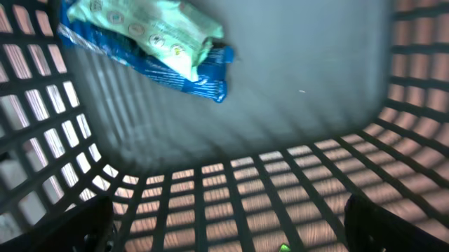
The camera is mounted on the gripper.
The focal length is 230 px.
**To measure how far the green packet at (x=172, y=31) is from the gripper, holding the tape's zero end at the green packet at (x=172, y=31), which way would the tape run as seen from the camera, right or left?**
Right

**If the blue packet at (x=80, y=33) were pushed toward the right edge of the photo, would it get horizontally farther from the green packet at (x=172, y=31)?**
No

